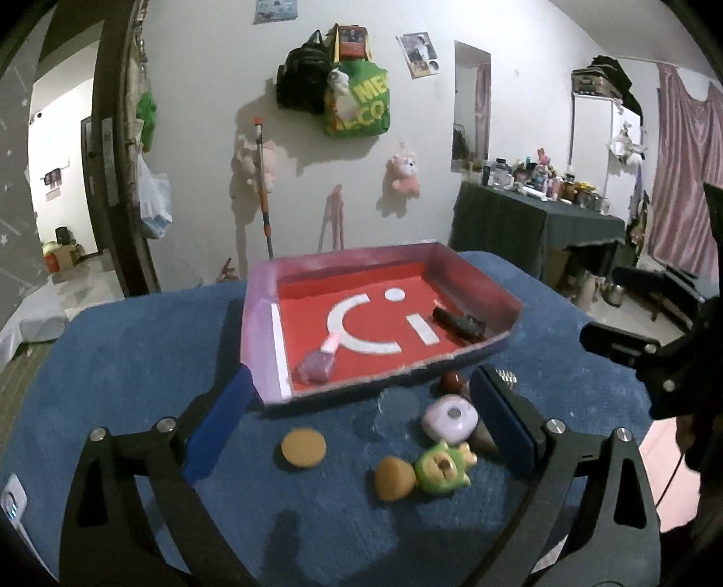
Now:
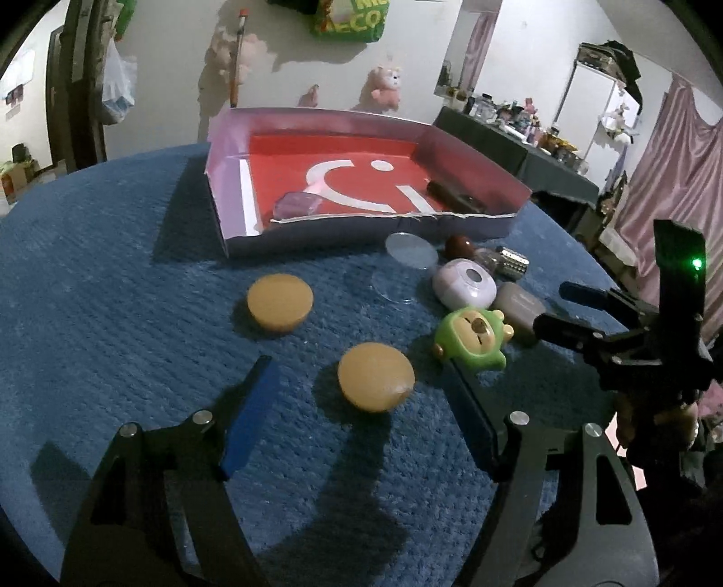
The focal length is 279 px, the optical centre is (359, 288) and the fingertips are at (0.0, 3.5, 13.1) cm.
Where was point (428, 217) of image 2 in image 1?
[417, 369]
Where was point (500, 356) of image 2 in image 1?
[465, 479]
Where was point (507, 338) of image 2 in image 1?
[470, 465]
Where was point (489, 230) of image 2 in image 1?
[485, 353]
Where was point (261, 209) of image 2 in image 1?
[290, 364]
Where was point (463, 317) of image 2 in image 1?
[433, 458]
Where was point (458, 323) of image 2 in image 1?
[428, 464]
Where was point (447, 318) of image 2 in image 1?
[422, 459]
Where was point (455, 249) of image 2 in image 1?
[445, 385]
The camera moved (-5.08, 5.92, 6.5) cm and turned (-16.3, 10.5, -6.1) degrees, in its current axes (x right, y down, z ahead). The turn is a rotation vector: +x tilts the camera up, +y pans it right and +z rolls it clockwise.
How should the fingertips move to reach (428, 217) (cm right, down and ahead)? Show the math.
Match in image 1: (417, 369)
Lens distortion: too large to triangulate
Depth by eye ≈ 20.9 cm
Right of the camera ≈ 5.4 cm
Down from the camera ≈ -5.5 cm
Offset = (right, down, depth) - fingertips = (5.4, -5.5, 20.9) - (0.0, 3.5, 13.1) = (5.4, -9.0, 7.8) cm
If I closed now, would that point be between the fingertips? no
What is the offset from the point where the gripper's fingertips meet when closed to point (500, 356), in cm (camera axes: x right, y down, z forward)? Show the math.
Match in image 1: (465, 479)
Lens distortion: significant, but it mostly cancels in the depth
Corrected for the turn = (465, 479) rotated by (16.3, -10.5, 6.1) degrees = (386, 380)
Disparity in x = 386 - 500 = -114 px
Pixels from centre = 386 - 359 = 27 px
Depth = (focal length · move right - pixels from centre · move ahead) / disparity = (279 · (-5.08) - 27 · 6.5) / (-114) = (-1417.32 - 175.5) / (-114) = -1592.82 / (-114) = 14.0 cm
Right of the camera ≈ 8.0 cm
Down from the camera ≈ 3.9 cm
Offset = (right, down, depth) - fingertips = (8.0, 3.9, 14.0) - (0.0, 3.5, 13.1) = (8.0, 0.4, 0.9) cm
If I closed now, would that point be between the fingertips? no
